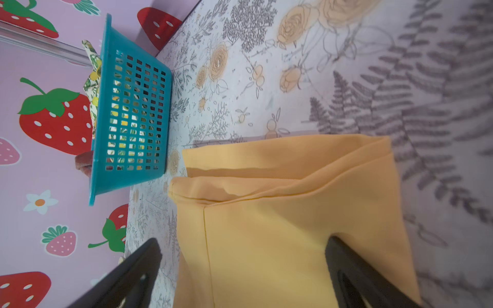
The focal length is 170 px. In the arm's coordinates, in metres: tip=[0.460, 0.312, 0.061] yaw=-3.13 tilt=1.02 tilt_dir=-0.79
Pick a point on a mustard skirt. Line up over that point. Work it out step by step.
Mustard skirt: pixel (293, 226)
Going straight down, the gripper lands at: (281, 235)
Gap right in the picture ≈ 0.010 m
Gap up in the picture ≈ 0.007 m
Picture right, in the arm's axes = (cos(yaw), sin(yaw)) = (cos(-3.13), sin(-3.13)) = (-1.000, -0.012)
Picture up, in the arm's axes = (-sin(yaw), cos(yaw)) = (0.012, -1.000)
Move = gap right × picture right + gap up × picture up = 0.010 × (-1.000, -0.012) + 0.007 × (0.012, -1.000) = (-0.010, -0.007) m
Goal = tip + move = (0.460, 0.312) + (-0.010, -0.007) = (0.450, 0.305) m
Distance to move = √((-0.010)² + (-0.007)²) = 0.012 m
Lined up to begin with (within 0.02 m)? 0.012 < 0.02, so yes
